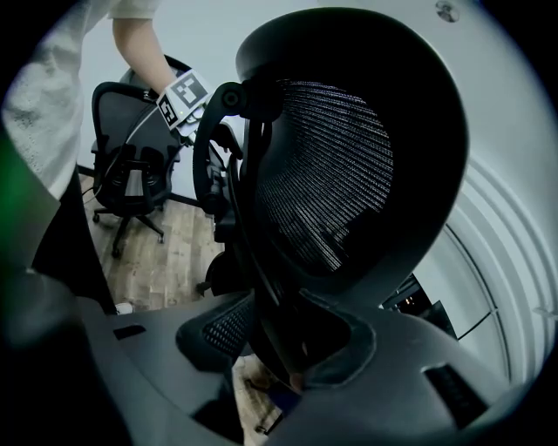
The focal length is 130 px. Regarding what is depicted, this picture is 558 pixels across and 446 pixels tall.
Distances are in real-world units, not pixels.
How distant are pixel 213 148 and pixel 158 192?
2.447 ft

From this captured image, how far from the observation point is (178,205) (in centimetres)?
123.5

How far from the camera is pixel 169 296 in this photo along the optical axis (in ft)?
2.246

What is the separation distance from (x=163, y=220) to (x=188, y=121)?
1263 mm

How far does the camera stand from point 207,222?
1.371m

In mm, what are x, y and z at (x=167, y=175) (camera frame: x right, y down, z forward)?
(-687, -304, 641)

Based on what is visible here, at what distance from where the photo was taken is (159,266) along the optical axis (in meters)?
0.755

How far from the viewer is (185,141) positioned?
20.1 centimetres

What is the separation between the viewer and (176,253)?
0.921m

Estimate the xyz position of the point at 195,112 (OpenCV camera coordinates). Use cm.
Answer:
(-14.5, -19.5, 16.4)

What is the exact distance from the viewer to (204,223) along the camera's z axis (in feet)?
4.411

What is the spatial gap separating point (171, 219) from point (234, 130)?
1.287 metres

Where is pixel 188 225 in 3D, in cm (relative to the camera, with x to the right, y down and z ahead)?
(-91.9, 0.6, 118.3)

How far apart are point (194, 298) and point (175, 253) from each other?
1.343 feet

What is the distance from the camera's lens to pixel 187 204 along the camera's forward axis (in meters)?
1.340

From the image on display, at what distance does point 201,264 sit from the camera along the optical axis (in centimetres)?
102.6
